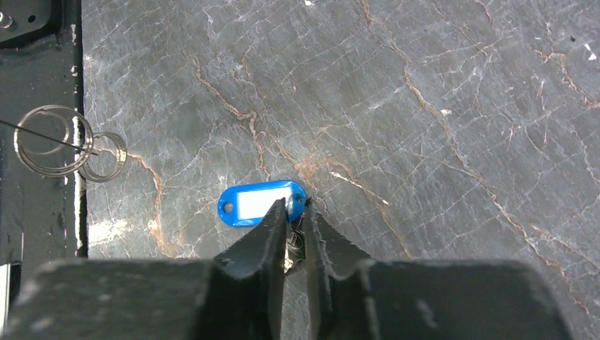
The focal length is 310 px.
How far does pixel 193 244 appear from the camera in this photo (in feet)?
0.540

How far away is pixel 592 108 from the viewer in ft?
0.475

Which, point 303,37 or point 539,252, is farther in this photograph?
point 303,37

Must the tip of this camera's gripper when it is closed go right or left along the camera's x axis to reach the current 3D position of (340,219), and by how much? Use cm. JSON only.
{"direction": "right", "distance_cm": 2.3}

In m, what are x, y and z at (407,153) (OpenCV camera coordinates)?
(0.056, -0.009, 0.155)

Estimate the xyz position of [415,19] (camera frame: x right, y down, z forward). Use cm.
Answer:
(6.7, -8.6, 17.2)

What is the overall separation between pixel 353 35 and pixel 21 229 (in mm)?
232

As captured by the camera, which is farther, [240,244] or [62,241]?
[62,241]

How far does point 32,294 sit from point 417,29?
0.192 metres

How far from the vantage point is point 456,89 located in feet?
0.521

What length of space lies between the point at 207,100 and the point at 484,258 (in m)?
0.169

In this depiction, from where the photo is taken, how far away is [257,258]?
0.078 metres

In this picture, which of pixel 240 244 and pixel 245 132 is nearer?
pixel 240 244

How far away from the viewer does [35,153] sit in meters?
0.198

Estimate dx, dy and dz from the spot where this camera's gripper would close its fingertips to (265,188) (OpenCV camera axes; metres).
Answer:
(-0.015, -0.008, 0.006)

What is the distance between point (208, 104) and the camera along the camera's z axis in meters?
0.184

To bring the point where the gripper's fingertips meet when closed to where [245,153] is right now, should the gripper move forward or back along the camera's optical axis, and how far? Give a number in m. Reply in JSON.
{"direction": "forward", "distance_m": 0.022}

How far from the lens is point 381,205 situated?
0.498 feet

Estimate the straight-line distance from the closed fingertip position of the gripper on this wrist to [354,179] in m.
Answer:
0.033

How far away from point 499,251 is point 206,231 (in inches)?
5.63

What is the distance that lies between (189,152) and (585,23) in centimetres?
22.0

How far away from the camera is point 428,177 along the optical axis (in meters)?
0.151

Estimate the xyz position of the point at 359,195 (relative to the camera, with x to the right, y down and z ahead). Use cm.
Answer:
(3.1, 1.3, 15.5)

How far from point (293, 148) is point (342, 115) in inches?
1.26

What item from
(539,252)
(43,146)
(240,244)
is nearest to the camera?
(240,244)

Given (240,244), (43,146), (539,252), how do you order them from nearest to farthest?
(240,244)
(539,252)
(43,146)

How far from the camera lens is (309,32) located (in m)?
0.183
